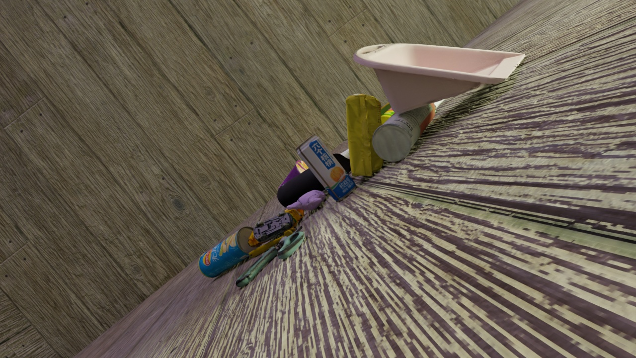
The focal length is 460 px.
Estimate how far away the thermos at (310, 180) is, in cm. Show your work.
Edges: (276, 195), (350, 161)
True size across the line of sight ≈ 20.1 cm
Size in pixels = √((350 − 276)² + (195 − 161)²) = 81 px
Distance from the camera = focal length × true size ÷ size in pixels = 460 × 20.1 ÷ 81 = 114.1 cm
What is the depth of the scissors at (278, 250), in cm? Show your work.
Edges: (237, 286), (304, 232)
True size across the line of sight ≈ 15.5 cm
Size in pixels = √((304 − 237)² + (286 − 232)²) = 86 px
Distance from the camera = focal length × true size ÷ size in pixels = 460 × 15.5 ÷ 86 = 82.9 cm
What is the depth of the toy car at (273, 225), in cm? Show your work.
Edges: (253, 236), (293, 219)
True size across the line of sight ≈ 9.3 cm
Size in pixels = √((293 − 253)² + (236 − 219)²) = 43 px
Distance from the camera = focal length × true size ÷ size in pixels = 460 × 9.3 ÷ 43 = 99.5 cm
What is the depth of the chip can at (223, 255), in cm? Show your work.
Edges: (198, 266), (253, 230)
True size across the line of sight ≈ 16.4 cm
Size in pixels = √((253 − 198)² + (266 − 230)²) = 66 px
Distance from the camera = focal length × true size ÷ size in pixels = 460 × 16.4 ÷ 66 = 114.3 cm
